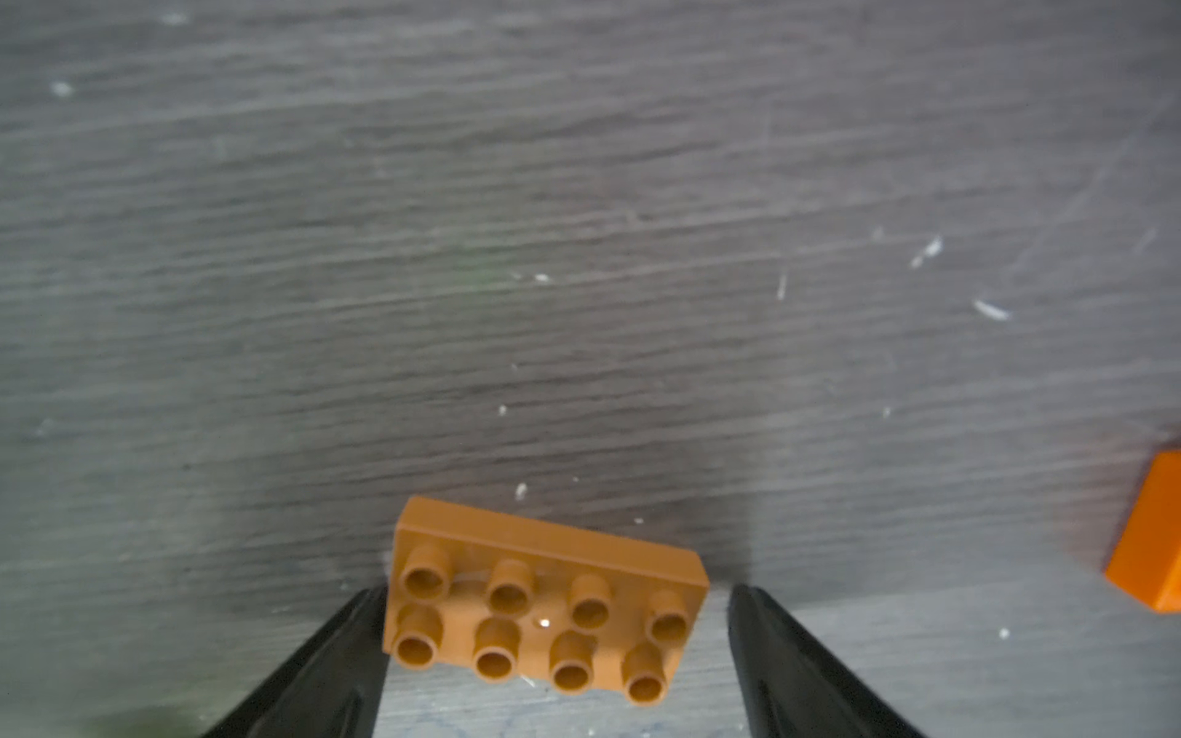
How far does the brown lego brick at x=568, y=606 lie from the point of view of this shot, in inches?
about 3.2 inches
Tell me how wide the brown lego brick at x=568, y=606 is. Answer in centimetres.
about 3.2 centimetres
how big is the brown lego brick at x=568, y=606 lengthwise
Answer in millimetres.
about 58 millimetres
